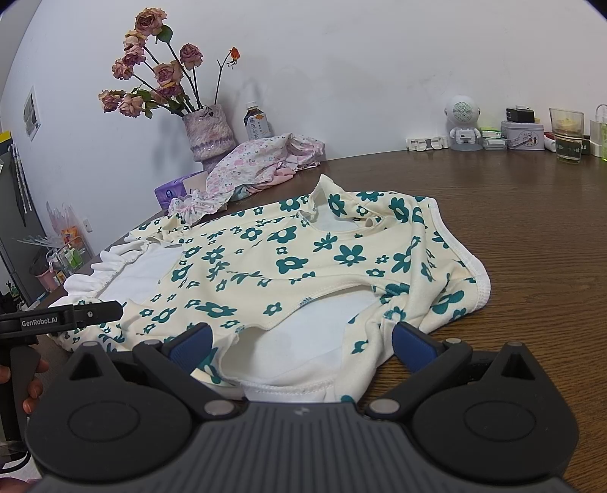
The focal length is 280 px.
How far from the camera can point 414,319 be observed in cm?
15.1

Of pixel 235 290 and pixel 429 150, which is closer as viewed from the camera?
pixel 235 290

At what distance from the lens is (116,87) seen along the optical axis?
843 mm

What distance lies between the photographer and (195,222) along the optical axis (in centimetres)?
49.3

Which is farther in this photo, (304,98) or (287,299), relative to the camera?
(304,98)

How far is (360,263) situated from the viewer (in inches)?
9.67

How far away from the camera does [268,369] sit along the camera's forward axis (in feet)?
0.550

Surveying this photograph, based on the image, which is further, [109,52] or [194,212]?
[109,52]

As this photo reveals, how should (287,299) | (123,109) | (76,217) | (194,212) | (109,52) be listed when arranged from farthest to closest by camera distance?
1. (76,217)
2. (109,52)
3. (123,109)
4. (194,212)
5. (287,299)

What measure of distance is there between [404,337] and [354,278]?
107mm

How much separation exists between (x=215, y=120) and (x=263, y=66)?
0.210 metres

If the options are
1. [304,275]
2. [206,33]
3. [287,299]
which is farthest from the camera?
[206,33]

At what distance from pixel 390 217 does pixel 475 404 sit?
0.254m

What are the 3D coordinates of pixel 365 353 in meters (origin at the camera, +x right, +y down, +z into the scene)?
(0.034, 0.053, 0.147)

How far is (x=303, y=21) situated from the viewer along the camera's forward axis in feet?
1.844

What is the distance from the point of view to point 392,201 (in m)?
0.279

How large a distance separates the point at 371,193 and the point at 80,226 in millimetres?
1933

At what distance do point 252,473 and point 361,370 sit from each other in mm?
110

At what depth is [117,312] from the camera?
0.203m

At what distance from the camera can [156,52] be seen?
68.9cm

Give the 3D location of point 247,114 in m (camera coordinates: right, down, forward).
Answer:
(-0.154, -0.389, 0.695)

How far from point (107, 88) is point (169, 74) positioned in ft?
2.211

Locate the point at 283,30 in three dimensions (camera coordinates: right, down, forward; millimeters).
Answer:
(-54, -617, 591)
